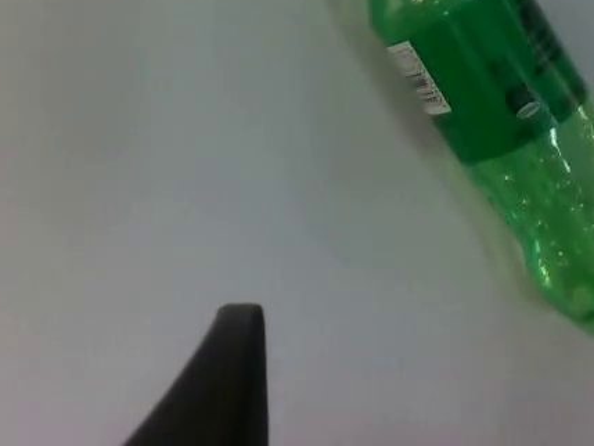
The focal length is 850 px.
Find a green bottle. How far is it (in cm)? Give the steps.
Pixel: (460, 24)
Edge pixels: (426, 112), (554, 35)
Span in the image = sqrt((554 - 426)^2 + (112 - 35)^2) = 149 px
Physical span: about 5.6 cm
Depth = focal length * physical span / span in the image = 850 * 5.6 / 149 = 31.9 cm
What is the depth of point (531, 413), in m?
0.381
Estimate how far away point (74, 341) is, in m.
0.317
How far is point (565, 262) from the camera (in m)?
0.344
